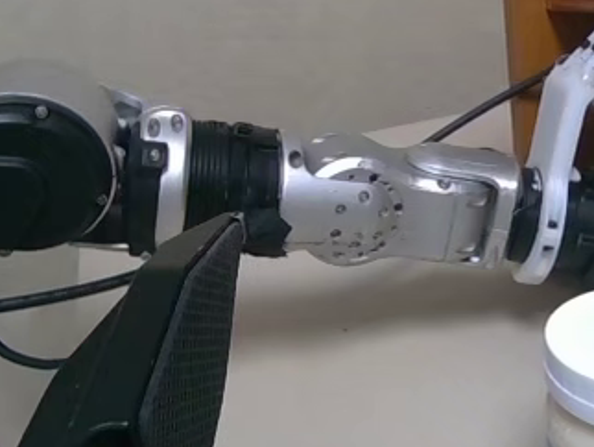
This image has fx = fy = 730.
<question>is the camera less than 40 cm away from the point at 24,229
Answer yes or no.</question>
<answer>Yes.</answer>
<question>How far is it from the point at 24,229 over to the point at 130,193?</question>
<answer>About 4.1 cm.</answer>
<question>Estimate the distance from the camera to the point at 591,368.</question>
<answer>About 18.5 cm.</answer>
